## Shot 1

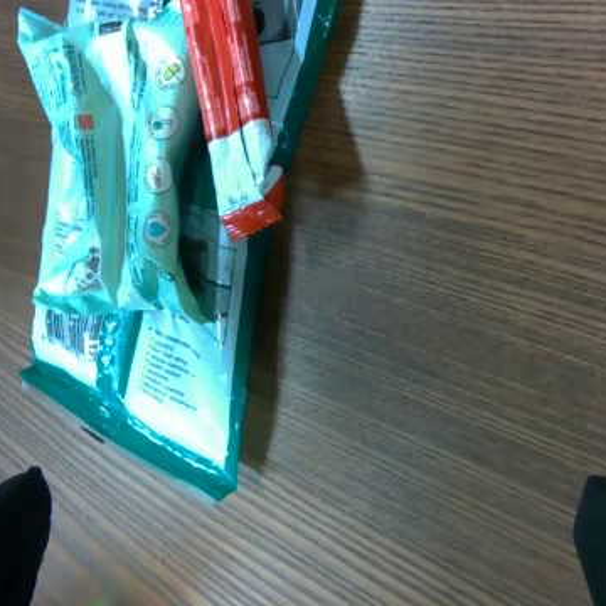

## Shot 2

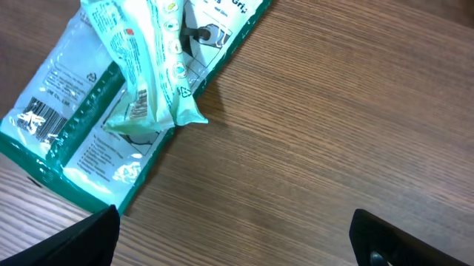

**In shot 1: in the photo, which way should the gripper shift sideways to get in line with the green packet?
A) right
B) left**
B) left

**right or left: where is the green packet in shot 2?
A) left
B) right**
A) left

